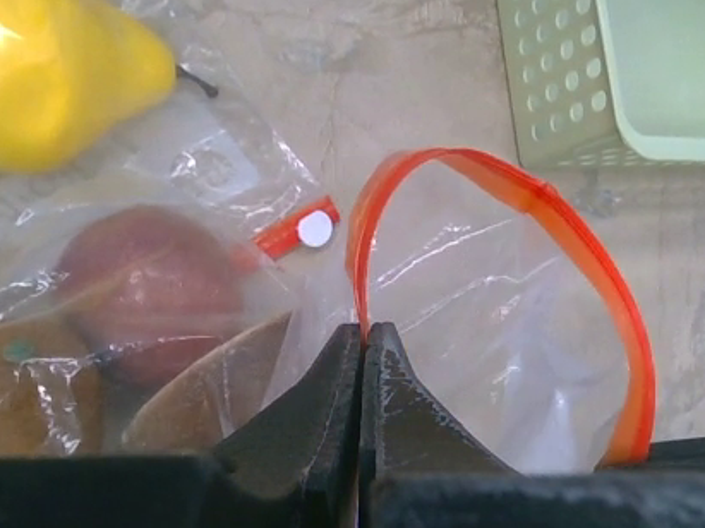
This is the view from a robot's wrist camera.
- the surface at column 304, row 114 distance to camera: 30.1 centimetres
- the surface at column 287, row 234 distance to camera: 28.6 centimetres
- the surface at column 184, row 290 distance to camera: 22.5 centimetres
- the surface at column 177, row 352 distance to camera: 22.4 centimetres
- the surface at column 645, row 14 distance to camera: 38.7 centimetres
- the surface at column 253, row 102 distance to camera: 29.2 centimetres
